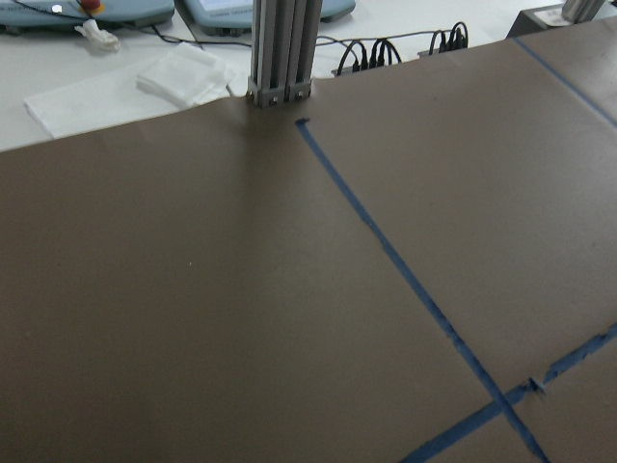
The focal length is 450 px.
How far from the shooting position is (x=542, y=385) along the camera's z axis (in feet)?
1.19

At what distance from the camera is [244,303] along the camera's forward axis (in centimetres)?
36.9

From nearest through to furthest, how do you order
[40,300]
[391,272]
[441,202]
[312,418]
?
1. [312,418]
2. [40,300]
3. [391,272]
4. [441,202]

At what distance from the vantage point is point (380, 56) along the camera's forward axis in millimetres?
663

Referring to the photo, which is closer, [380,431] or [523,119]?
[380,431]

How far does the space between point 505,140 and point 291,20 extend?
287 mm

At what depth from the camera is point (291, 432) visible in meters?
0.32

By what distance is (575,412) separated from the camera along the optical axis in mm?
354

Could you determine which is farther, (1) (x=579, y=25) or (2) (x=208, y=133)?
(1) (x=579, y=25)

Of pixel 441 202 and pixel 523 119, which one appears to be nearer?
pixel 441 202

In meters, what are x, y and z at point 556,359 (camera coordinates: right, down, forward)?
(0.210, 0.106, 0.378)

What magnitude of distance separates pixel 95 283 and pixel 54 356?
63 millimetres

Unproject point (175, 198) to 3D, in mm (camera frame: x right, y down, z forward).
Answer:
(-125, -34, 420)

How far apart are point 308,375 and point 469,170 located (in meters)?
0.30

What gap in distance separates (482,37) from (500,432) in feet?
2.50

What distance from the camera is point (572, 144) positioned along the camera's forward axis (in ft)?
1.80

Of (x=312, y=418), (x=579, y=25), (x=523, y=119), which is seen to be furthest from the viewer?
(x=579, y=25)

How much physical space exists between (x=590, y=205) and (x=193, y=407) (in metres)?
0.45

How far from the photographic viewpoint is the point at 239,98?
0.51 meters

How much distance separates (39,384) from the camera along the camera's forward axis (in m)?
0.31

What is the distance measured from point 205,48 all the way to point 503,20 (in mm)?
605

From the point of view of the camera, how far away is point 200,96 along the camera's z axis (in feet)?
2.09

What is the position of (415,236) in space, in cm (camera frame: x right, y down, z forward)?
(10.3, 0.3, 43.3)
